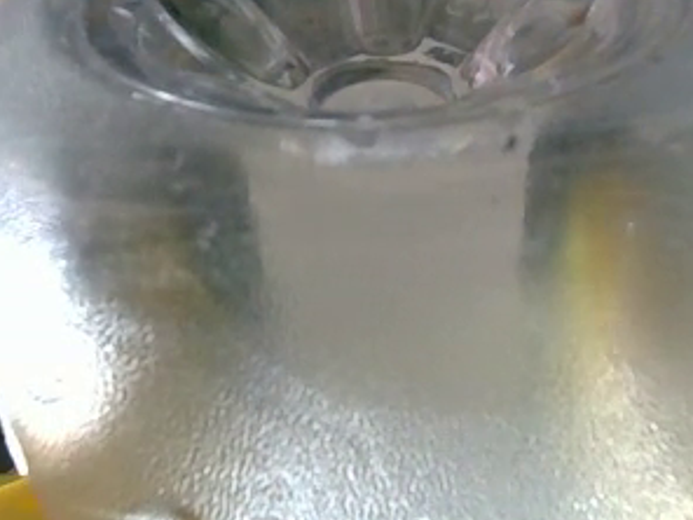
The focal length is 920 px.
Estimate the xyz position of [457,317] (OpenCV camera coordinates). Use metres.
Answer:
(0.007, 0.004, 0.061)

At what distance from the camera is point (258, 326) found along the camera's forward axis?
0.202ft

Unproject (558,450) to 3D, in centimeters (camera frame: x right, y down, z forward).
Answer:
(1.5, 1.3, 6.4)

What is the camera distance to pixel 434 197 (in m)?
0.06

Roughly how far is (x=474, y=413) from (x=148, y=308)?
0.02m

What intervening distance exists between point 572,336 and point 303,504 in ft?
0.07

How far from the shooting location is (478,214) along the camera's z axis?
0.06 m

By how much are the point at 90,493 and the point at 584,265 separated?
3.9 cm

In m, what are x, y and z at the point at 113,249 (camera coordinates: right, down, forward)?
(-0.015, -0.001, 0.062)

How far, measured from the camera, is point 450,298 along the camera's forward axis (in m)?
0.06

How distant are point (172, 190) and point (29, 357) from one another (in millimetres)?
17

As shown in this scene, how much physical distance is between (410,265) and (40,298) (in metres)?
0.03

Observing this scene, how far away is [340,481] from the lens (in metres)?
0.06

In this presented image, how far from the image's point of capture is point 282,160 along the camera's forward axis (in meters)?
0.06

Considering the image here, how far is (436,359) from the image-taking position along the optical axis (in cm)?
6.2

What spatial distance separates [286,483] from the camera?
0.208ft

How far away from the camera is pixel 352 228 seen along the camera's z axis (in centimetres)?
6.0
